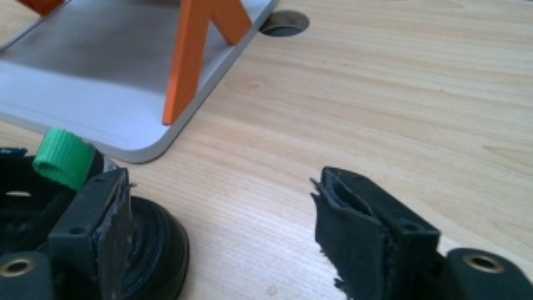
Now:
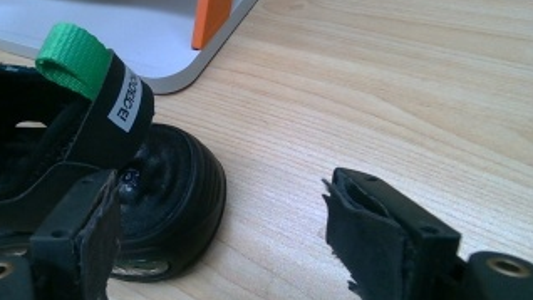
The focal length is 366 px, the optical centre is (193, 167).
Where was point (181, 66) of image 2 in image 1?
[154, 139]
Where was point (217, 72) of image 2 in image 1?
[184, 144]
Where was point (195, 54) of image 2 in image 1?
[165, 129]
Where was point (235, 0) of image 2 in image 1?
[201, 80]
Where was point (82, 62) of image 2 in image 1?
[70, 162]
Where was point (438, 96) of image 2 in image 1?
[366, 170]
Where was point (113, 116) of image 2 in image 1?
hidden
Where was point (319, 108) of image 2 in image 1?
[270, 178]
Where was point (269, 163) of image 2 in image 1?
[227, 228]
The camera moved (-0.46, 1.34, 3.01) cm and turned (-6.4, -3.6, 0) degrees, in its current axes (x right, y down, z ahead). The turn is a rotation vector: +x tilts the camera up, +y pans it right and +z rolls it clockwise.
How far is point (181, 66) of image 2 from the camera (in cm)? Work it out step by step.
Same point in image 1: (154, 139)
Lens distortion: small
Without the rotation = (154, 139) rotated by (6.4, 3.6, 0) degrees = (177, 98)
Disparity in y = 98 - 66 = 32 px
Pixels from centre = 98 - 167 = -69 px
Depth = (focal length * move down - pixels from centre * move ahead) / disparity = (366 * 1.34 - (-69) * 3.01) / 32 = (490.44 - (-207.69)) / 32 = 698.13 / 32 = 21.8 cm
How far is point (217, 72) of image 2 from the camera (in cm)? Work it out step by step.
Same point in image 1: (184, 144)
Lens distortion: small
Without the rotation = (184, 144) rotated by (6.4, 3.6, 0) degrees = (207, 102)
Disparity in y = 102 - 72 = 30 px
Pixels from centre = 102 - 167 = -65 px
Depth = (focal length * move down - pixels from centre * move ahead) / disparity = (366 * 1.34 - (-65) * 3.01) / 30 = (490.44 - (-195.65)) / 30 = 686.09 / 30 = 22.9 cm
